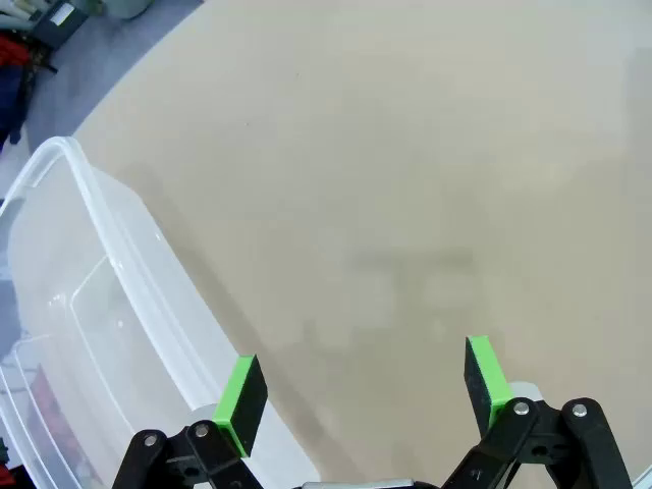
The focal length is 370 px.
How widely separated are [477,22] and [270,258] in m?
0.248

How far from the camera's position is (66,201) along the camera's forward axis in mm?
298

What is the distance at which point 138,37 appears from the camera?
1097mm

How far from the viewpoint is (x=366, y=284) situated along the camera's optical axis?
0.239 meters

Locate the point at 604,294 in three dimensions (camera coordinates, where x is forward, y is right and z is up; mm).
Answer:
(202, 192, -31)

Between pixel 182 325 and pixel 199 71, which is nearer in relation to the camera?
pixel 182 325

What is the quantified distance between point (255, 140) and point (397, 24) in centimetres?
14.8

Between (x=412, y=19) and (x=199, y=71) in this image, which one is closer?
(x=412, y=19)

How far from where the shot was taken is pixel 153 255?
22.3 centimetres

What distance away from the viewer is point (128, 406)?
275 mm

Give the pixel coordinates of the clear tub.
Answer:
(83, 307)

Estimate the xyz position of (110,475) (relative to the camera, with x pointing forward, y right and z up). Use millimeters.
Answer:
(270, -211, -221)

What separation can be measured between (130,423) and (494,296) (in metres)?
0.314

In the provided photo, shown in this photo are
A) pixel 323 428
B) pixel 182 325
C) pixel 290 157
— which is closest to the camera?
pixel 182 325

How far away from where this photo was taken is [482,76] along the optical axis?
0.236m

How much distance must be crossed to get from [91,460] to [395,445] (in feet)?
0.986

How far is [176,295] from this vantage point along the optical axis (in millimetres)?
217

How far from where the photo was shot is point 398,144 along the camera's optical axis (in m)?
0.244
